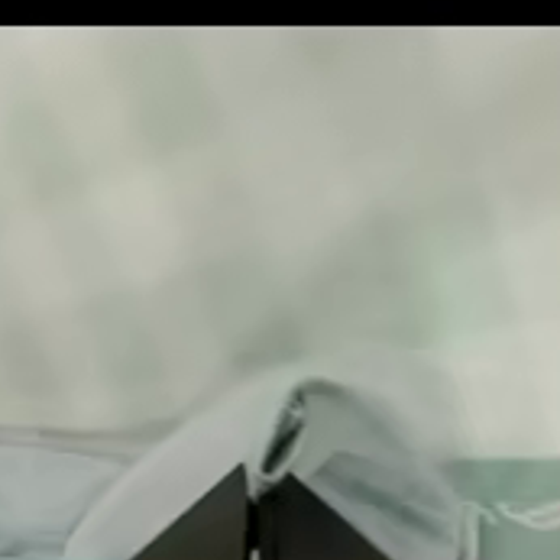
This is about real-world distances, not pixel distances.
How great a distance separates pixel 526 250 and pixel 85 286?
7.67 inches

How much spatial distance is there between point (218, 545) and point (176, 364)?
0.181 metres

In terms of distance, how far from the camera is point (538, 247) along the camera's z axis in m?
0.213

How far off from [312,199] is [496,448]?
0.102 meters

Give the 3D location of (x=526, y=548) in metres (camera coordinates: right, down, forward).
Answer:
(0.083, 0.091, 0.248)

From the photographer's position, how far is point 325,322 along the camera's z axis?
0.265 meters

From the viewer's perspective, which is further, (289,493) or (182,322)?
(182,322)

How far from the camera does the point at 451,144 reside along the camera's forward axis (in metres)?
0.215

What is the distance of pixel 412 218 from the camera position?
23.2 centimetres

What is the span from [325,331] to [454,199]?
71 millimetres

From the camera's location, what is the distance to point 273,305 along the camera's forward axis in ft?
0.906

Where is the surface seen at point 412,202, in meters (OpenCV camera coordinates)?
(0.040, -0.023, 0.229)

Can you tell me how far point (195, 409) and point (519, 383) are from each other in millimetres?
140

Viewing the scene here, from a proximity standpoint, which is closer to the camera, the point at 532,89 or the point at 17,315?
the point at 532,89

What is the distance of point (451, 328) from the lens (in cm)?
23.8

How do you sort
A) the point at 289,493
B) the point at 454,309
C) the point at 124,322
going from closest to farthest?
the point at 289,493
the point at 454,309
the point at 124,322

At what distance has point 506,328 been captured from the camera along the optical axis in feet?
0.746

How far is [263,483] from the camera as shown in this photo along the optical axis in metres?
0.176

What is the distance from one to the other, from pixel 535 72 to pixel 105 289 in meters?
0.199

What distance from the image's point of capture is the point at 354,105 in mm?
227

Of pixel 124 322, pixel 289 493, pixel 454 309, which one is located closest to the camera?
pixel 289 493

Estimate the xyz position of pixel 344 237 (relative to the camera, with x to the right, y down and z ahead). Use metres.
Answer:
(0.021, -0.014, 0.248)

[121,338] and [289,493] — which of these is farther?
[121,338]
